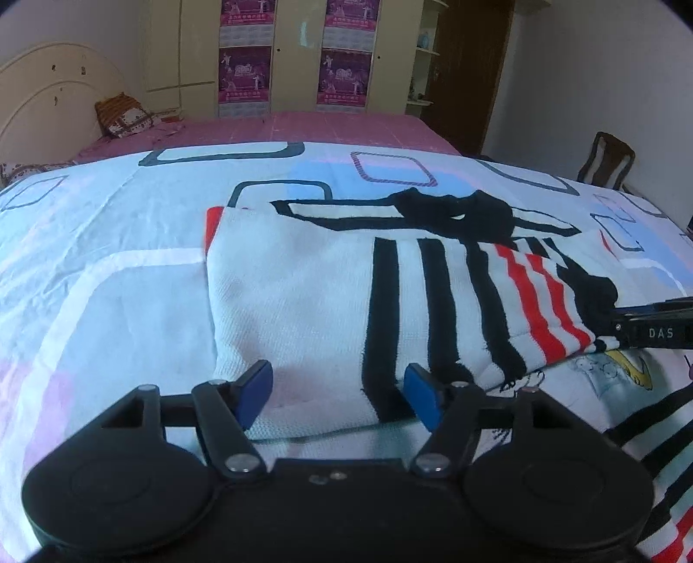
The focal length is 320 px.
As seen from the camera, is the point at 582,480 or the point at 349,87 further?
the point at 349,87

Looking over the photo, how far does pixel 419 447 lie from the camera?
0.450 feet

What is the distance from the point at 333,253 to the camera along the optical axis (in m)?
0.231

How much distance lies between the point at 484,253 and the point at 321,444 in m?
0.195

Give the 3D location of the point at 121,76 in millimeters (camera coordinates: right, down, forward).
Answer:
(-1338, -1341, 1283)

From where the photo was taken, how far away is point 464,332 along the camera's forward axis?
0.181m

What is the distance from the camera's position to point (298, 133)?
1.283 meters

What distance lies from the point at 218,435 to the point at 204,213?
26.1 cm

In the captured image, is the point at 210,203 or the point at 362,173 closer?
the point at 210,203

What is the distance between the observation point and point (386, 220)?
0.298 metres

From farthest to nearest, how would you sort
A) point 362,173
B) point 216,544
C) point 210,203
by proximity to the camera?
point 362,173 > point 210,203 > point 216,544

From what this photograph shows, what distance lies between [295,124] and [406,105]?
1.357 meters

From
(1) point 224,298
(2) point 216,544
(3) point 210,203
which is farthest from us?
(3) point 210,203

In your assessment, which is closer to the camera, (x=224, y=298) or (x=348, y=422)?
(x=348, y=422)

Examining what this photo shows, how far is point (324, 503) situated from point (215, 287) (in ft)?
0.547

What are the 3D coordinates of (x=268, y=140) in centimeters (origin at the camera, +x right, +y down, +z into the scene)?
(-29.5, -64.0, 120.6)

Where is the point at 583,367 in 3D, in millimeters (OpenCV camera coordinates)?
(177, 53, 181)

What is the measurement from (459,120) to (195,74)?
8.189 ft

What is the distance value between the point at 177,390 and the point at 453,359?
0.492 feet

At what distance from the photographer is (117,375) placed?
5.78 inches

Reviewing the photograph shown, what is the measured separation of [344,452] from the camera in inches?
5.20

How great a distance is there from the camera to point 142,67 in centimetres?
153.1

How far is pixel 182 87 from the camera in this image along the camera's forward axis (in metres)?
1.796
